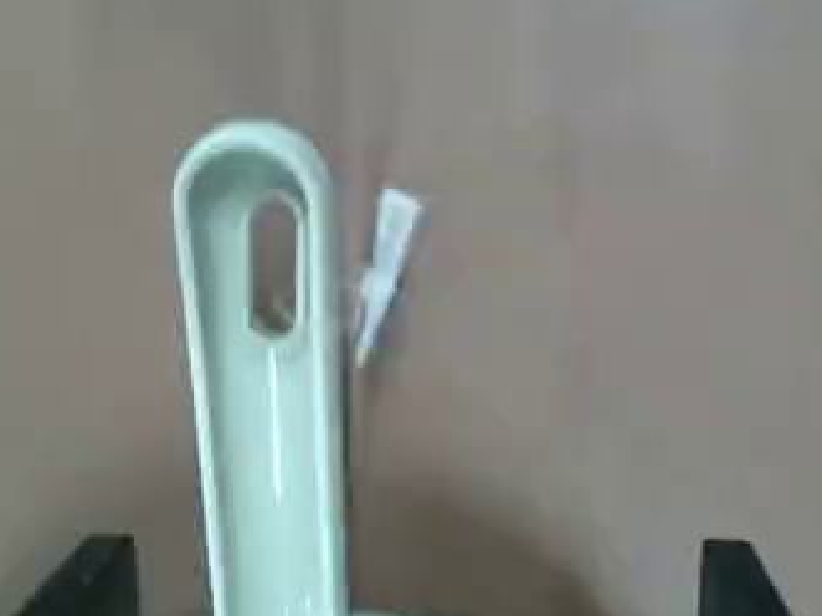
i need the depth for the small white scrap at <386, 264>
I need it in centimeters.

28.2

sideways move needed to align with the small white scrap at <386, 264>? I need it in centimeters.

left 2.0

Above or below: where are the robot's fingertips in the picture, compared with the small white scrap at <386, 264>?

below

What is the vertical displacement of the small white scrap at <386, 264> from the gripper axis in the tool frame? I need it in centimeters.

up 2.8

